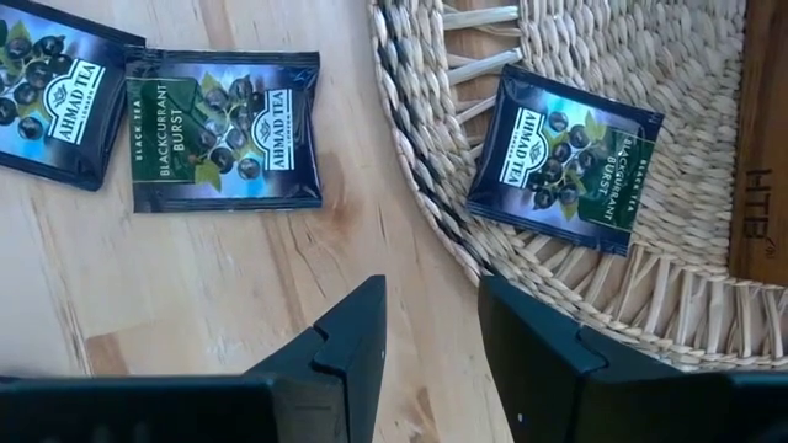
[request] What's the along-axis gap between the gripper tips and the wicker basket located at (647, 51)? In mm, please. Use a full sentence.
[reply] The axial distance from the jaws to the wicker basket located at (647, 51) is 100 millimeters.
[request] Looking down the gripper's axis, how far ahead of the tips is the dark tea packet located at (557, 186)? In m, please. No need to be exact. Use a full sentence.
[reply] Counting only the direction the gripper points, the dark tea packet located at (557, 186) is ahead of the jaw tips by 0.07 meters.
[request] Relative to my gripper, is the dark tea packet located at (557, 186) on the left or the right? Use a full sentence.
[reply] Measured against the claw, the dark tea packet located at (557, 186) lies right.
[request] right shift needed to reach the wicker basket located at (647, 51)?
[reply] Yes
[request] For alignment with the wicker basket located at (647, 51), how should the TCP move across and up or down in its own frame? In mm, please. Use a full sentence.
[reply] To center the wicker basket located at (647, 51) on the tool axis, the gripper moves 100 millimeters right and 65 millimeters up.
